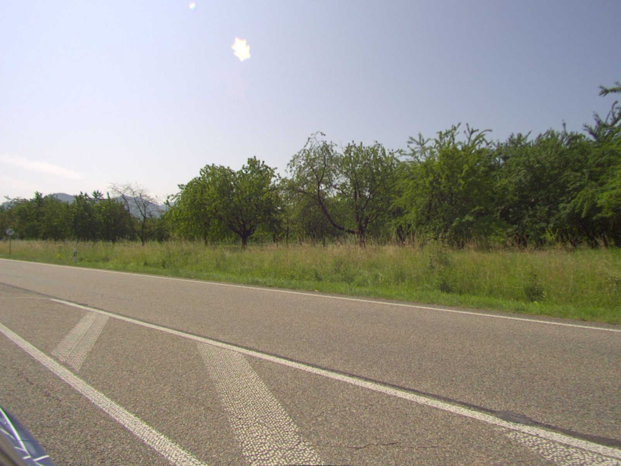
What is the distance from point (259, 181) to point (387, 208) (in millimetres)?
10740

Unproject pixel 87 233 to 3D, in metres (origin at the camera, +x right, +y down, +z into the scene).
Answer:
(-33.67, 0.01, 59.12)

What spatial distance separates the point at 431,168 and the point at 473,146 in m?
3.82

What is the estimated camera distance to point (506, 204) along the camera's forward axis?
65.5 ft

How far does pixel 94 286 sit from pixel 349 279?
8.16 meters

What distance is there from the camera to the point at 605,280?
875 centimetres

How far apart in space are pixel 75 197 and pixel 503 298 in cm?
6398

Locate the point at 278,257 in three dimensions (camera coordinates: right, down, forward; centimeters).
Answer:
(-133, 99, 1615)

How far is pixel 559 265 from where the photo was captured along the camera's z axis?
9.11 meters

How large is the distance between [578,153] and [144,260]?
81.8ft

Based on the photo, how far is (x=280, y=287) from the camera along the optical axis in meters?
11.3

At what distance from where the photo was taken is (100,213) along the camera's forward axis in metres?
62.9

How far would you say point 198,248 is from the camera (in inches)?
827

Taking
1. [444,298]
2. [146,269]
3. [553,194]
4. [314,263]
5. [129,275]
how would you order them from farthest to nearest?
[553,194] > [146,269] > [129,275] > [314,263] > [444,298]

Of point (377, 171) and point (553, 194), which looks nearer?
point (553, 194)

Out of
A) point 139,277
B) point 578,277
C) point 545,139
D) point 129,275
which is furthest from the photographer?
point 545,139

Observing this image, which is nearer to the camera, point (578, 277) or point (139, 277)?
point (578, 277)

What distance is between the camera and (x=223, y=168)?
26745mm

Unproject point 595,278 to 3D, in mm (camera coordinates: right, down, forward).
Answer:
(6687, 1042, 8987)

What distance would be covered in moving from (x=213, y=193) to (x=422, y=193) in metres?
14.3

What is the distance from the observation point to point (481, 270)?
35.1 feet

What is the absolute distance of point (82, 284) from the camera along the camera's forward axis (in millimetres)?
13171
